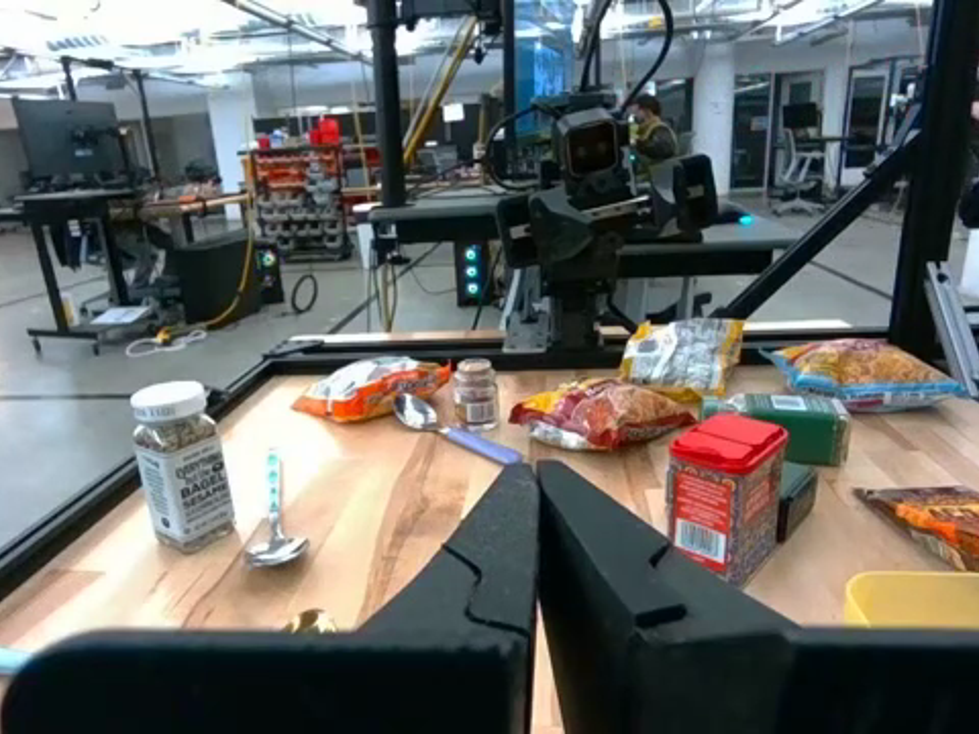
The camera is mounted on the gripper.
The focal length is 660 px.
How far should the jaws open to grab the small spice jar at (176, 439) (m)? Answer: ~0.053m
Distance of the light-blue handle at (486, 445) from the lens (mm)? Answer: ~568mm
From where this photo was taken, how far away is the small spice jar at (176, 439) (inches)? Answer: ~16.8in
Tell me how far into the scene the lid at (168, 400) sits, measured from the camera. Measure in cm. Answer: ~42.5cm
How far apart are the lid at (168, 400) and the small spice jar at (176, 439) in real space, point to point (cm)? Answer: ~2.6cm
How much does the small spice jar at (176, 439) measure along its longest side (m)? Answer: ~0.114m
